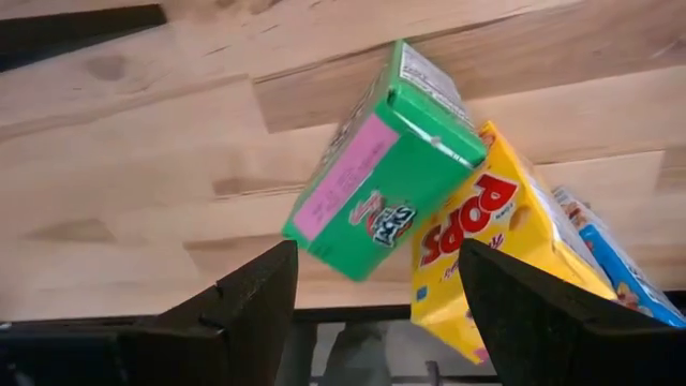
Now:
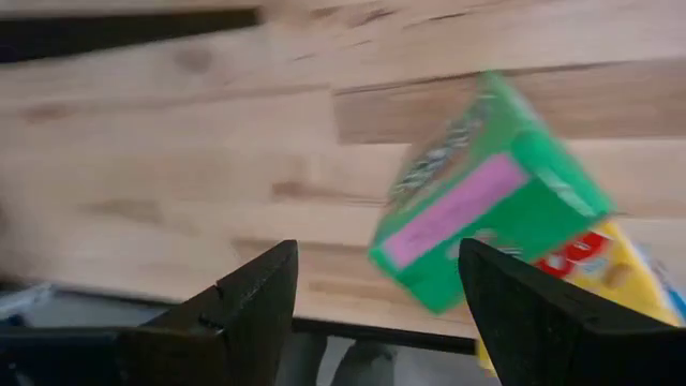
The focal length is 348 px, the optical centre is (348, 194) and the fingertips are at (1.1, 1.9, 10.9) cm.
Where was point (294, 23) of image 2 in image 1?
[199, 16]
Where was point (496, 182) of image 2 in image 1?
[373, 144]
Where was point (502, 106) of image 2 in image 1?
[388, 71]
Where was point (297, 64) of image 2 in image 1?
[211, 58]
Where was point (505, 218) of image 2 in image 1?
[386, 177]
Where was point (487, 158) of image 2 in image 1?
[364, 123]
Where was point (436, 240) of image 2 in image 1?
[335, 209]
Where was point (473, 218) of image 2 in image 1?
[360, 182]
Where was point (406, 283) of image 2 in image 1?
[320, 255]
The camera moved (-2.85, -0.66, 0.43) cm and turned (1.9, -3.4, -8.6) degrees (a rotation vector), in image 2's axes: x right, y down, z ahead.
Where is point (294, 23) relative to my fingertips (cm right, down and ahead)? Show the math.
In image 1: (199, 16)
Lens distortion: small
Corrected for the turn = (199, 16) rotated by (-1.9, 3.4, 8.6) degrees = (251, 16)
Disparity in x = 251 - 294 = -43 px
Pixels from centre = 251 - 348 = -97 px
Depth = (focal length * move right - pixels from centre * move ahead) / disparity = (348 * (-2.85) - (-97) * 0.43) / (-43) = (-991.8 - (-41.71)) / (-43) = -950.09 / (-43) = 22.1 cm
Right of the camera = (x - centre x) * depth / focal length = (294 - 348) * 22.1 / 348 = -3.4 cm
Down from the camera = (y - centre y) * depth / focal length = (23 - 194) * 22.1 / 348 = -10.9 cm
From the fingertips = (right, down, depth) - fingertips = (-3.4, -10.9, 22.1) - (1.1, 1.9, 10.9) = (-4.5, -12.8, 11.2) cm
Is that point where the fingertips would close? no
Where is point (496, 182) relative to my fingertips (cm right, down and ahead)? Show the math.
In image 1: (373, 144)
Lens distortion: small
Corrected for the turn = (373, 144) rotated by (-1.9, 3.4, 8.6) degrees = (400, 161)
Disparity in x = 400 - 496 = -96 px
Pixels from centre = 400 - 348 = 52 px
Depth = (focal length * move right - pixels from centre * move ahead) / disparity = (348 * (-2.85) - 52 * 0.43) / (-96) = (-991.8 - 22.36) / (-96) = -1014.16 / (-96) = 10.6 cm
Right of the camera = (x - centre x) * depth / focal length = (496 - 348) * 10.6 / 348 = 4.5 cm
Down from the camera = (y - centre y) * depth / focal length = (182 - 194) * 10.6 / 348 = -0.4 cm
From the fingertips = (right, down, depth) - fingertips = (4.5, -0.4, 10.6) - (1.1, 1.9, 10.9) = (3.4, -2.3, -0.3) cm
Is that point where the fingertips would close? no
